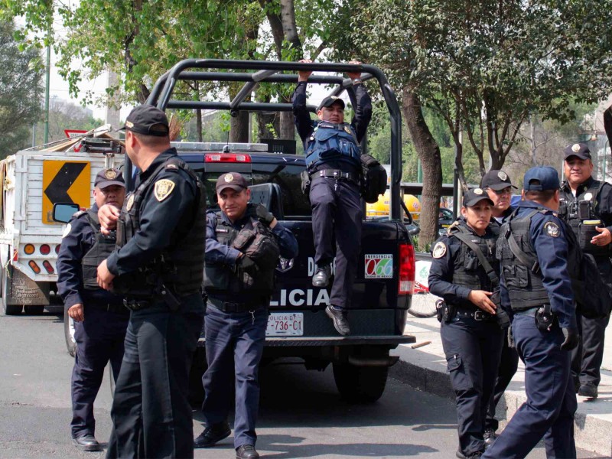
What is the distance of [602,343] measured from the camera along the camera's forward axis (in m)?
6.64

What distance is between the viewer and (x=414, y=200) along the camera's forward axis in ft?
111

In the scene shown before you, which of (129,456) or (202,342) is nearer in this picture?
(129,456)

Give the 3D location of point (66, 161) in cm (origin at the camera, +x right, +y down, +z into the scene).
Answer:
(-349, -98, 1231)

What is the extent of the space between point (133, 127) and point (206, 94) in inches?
795

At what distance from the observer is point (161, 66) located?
20.3m

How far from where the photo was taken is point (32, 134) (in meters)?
63.8

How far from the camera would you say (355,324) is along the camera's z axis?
21.1ft

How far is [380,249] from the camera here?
6504mm

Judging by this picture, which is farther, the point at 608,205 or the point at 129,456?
the point at 608,205

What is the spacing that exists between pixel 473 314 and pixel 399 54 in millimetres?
11433

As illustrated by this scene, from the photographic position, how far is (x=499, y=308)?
552cm

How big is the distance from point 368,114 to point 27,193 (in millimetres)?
6855

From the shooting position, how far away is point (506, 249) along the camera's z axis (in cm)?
499

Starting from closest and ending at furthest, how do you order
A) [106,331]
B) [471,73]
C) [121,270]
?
[121,270]
[106,331]
[471,73]

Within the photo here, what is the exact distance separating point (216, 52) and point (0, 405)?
12307mm

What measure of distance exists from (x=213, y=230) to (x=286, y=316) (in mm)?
949

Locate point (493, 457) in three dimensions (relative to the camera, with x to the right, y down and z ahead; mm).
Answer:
(1049, 1277, 4750)

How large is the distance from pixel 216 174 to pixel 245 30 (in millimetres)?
13418

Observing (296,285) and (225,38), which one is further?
(225,38)

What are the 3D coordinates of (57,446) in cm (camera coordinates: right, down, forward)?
(-171, 149, 582)

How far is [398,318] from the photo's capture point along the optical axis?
6.54 meters

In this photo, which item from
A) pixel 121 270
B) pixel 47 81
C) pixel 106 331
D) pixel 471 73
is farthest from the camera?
pixel 47 81
